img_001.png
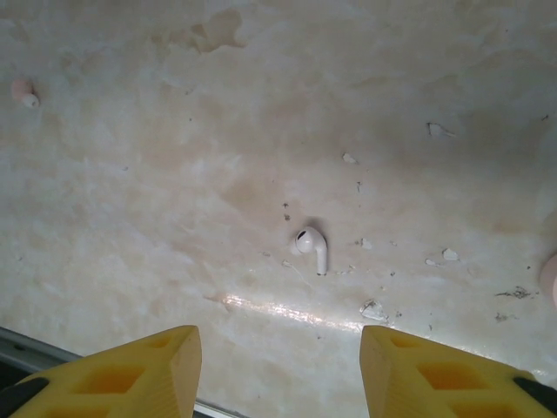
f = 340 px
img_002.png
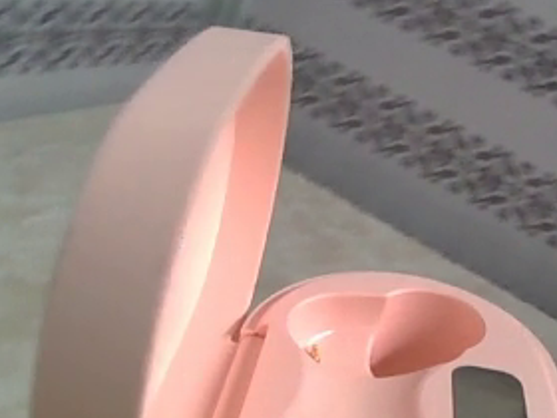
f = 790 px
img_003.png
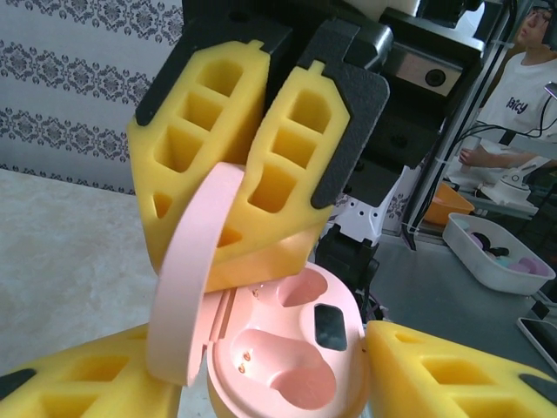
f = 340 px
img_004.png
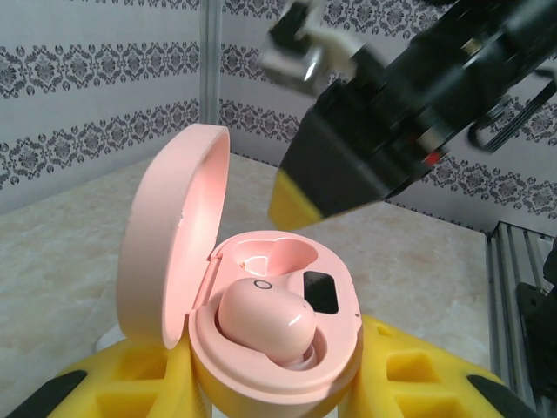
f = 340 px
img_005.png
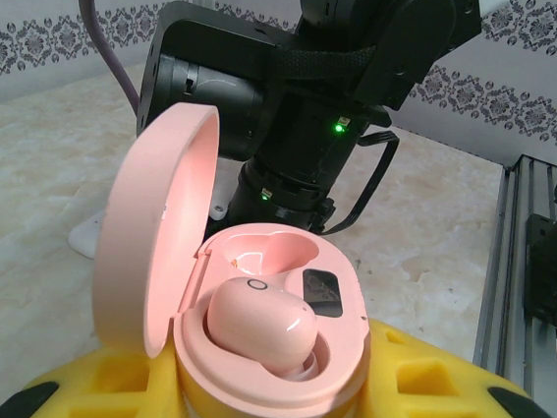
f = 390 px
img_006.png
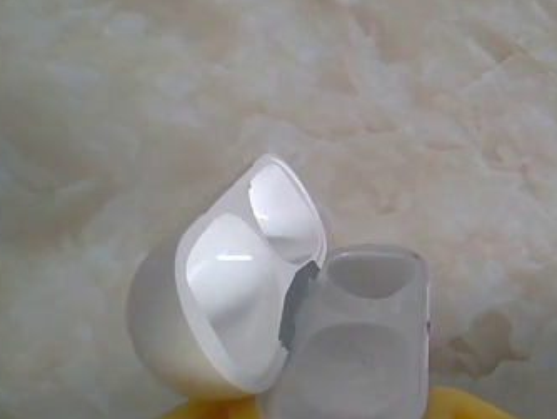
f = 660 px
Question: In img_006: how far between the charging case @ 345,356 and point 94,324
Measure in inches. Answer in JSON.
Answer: {"result_in": 6.7}

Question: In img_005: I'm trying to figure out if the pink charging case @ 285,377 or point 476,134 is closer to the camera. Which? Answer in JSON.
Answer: {"result": "pink charging case @ 285,377"}

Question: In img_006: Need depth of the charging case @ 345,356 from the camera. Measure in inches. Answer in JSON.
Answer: {"result_in": 3.4}

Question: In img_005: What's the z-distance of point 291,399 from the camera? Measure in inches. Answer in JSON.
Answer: {"result_in": 2.5}

